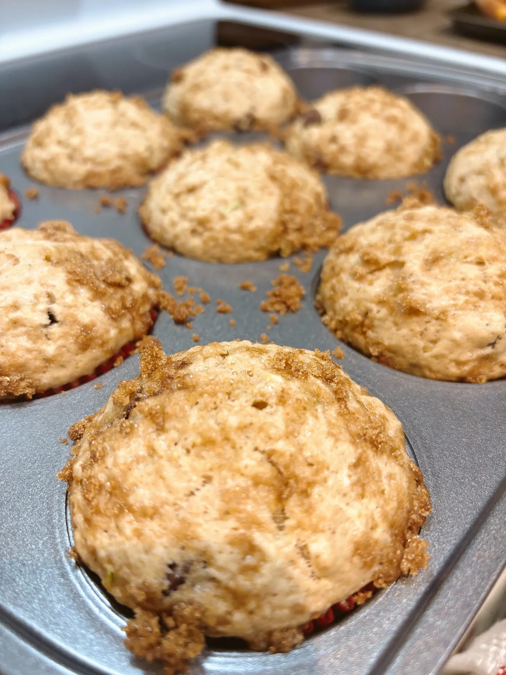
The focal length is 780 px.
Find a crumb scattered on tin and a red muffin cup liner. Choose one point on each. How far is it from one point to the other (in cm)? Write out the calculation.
Crumb scattered on tin: pixel (283, 296), depth ~ 26.4 cm
Red muffin cup liner: pixel (98, 368), depth ~ 24.4 cm
Offset across the image ~ 6.3 cm
Depth offset = 26.4 - 24.4 = 2.0 cm
Straight-line distance = sqrt(offset across the image**2 + depth offset**2) = sqrt(6.3**2 + 2.0**2) = 6.6 cm
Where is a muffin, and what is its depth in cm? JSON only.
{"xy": [237, 205], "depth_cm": 27.9}
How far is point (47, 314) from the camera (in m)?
0.235
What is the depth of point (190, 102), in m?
0.355
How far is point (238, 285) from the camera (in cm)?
27.3
